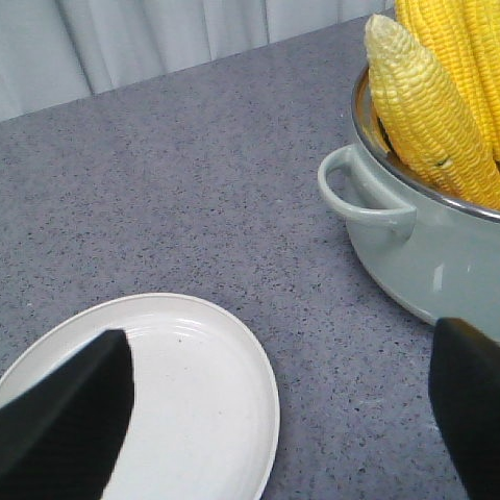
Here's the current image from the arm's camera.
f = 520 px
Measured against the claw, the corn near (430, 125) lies right.
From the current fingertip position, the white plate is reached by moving 4.8 cm to the left, 17.6 cm down and 16.8 cm forward.
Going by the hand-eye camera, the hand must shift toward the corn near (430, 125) up.
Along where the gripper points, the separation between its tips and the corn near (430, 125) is 18.5 cm.
